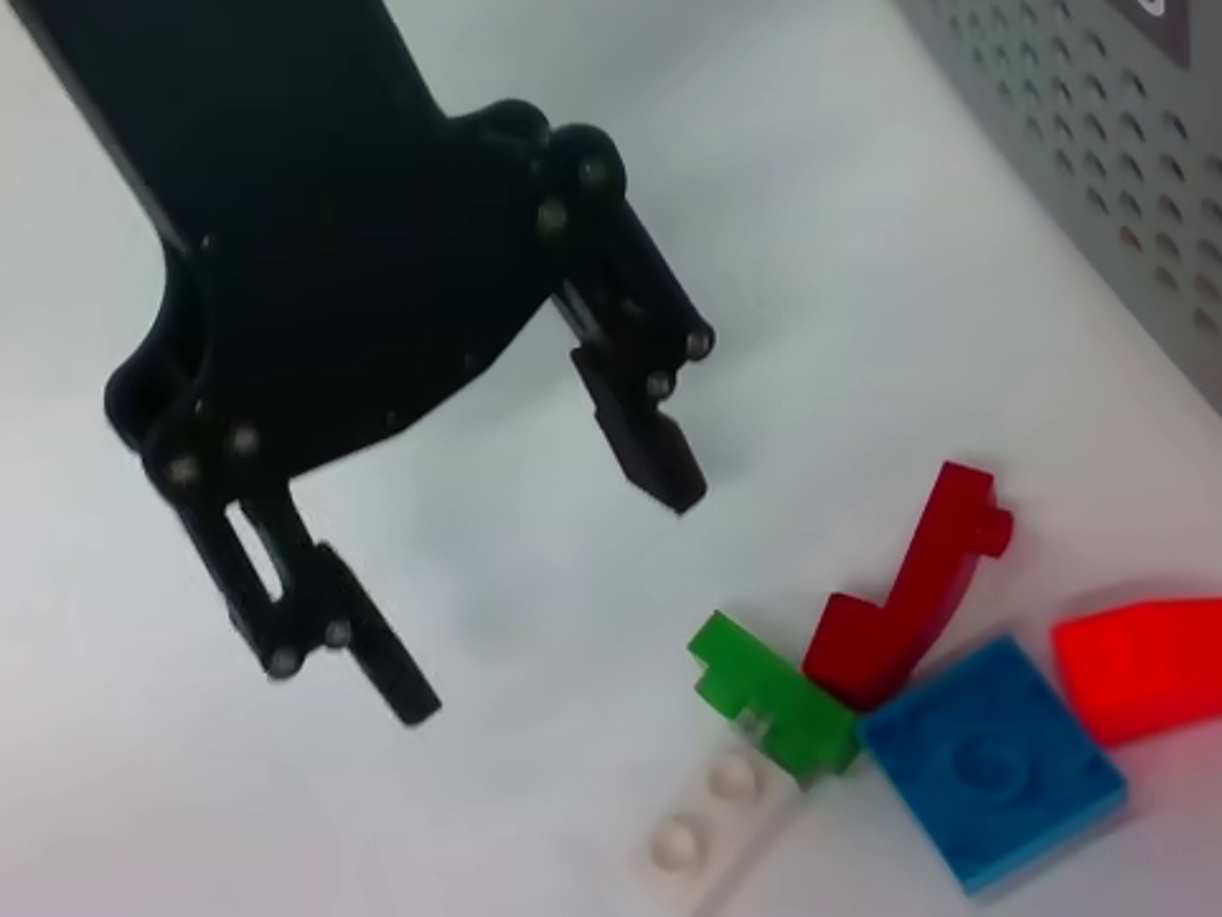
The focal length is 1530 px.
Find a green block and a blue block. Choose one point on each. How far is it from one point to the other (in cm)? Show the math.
Green block: pixel (811, 732), depth: about 26.9 cm
Blue block: pixel (997, 770), depth: about 25.7 cm
Difference across the image: about 2.8 cm
Depth difference = 26.9 - 25.7 = 1.2 cm
Distance = sqrt(difference across the image^2 + depth difference^2) = sqrt(2.8^2 + 1.2^2) = 3.0 cm
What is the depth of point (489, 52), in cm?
40.8
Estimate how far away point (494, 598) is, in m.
0.320
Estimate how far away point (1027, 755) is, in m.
0.256
